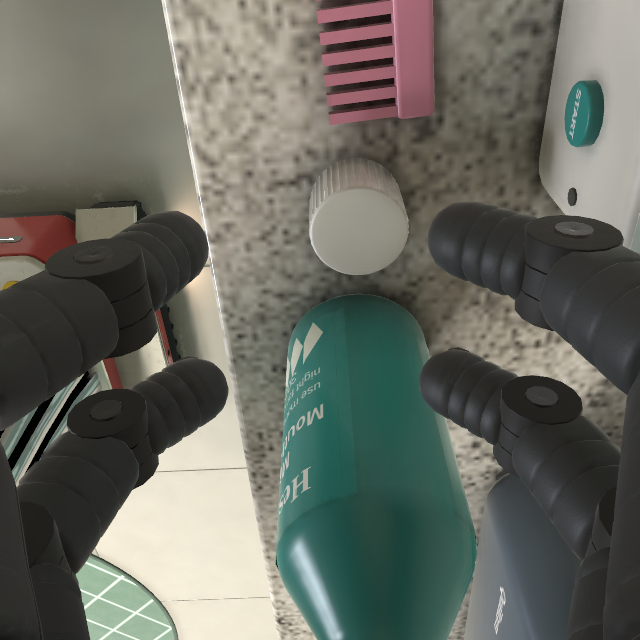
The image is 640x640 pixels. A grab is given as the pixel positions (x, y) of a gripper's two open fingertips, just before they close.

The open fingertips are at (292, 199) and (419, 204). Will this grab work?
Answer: Yes

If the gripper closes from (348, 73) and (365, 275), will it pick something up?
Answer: No

